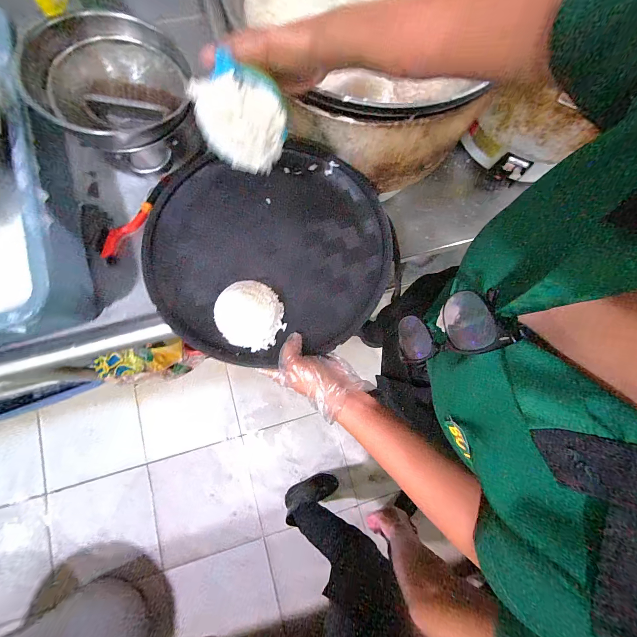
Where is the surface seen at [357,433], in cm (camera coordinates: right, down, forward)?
(4.6, 13.7, 34.8)

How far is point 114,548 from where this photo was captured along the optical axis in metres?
1.259

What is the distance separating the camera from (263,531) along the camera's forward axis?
4.004 feet

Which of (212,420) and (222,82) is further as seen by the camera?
(212,420)

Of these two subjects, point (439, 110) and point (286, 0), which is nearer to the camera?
point (439, 110)

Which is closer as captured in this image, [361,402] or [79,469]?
[361,402]

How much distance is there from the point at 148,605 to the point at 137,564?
0.648 ft

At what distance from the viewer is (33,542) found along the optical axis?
1254 mm

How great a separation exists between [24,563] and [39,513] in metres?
0.174

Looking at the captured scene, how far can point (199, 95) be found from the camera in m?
0.267

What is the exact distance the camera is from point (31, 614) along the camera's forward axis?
1248mm

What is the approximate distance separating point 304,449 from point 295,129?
123.4 centimetres

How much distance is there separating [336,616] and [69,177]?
100.4 centimetres

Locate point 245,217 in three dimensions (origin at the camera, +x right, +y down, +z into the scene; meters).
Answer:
(-0.114, -0.158, 0.454)

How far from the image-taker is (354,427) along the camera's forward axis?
348 mm

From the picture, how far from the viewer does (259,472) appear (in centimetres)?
128.9

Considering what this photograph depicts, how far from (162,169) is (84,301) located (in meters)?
0.238

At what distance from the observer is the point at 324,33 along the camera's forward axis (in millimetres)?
268

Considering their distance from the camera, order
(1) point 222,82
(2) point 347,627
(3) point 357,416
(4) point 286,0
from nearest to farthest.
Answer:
(1) point 222,82 < (3) point 357,416 < (4) point 286,0 < (2) point 347,627

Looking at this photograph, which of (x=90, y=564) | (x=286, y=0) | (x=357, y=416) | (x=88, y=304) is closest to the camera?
(x=357, y=416)

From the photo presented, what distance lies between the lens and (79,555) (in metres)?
1.220

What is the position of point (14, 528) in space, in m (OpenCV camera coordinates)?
(-1.314, 0.905, 1.259)

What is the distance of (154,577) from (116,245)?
1579 millimetres
